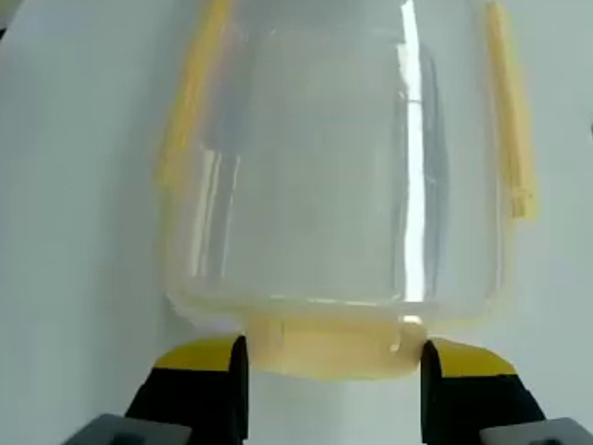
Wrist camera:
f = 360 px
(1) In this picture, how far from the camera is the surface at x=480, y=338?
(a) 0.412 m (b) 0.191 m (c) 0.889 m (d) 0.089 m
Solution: (b) 0.191 m
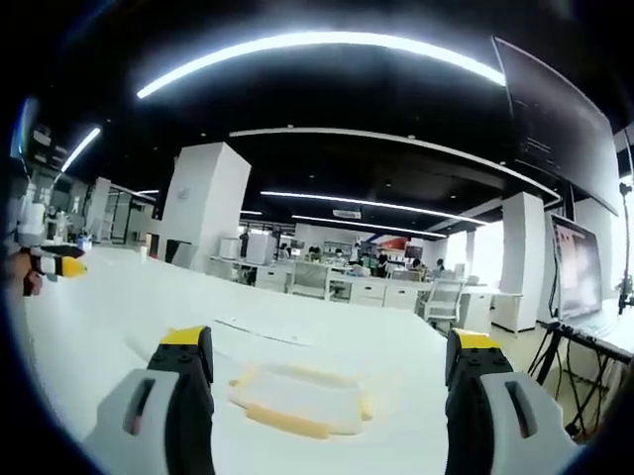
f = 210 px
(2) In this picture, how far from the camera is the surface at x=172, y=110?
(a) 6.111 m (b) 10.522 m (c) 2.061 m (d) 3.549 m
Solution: (c) 2.061 m
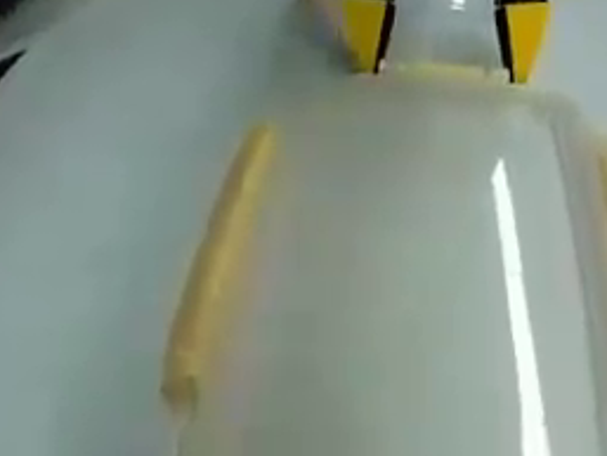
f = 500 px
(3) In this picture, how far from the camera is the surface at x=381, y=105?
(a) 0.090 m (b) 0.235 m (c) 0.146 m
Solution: (b) 0.235 m
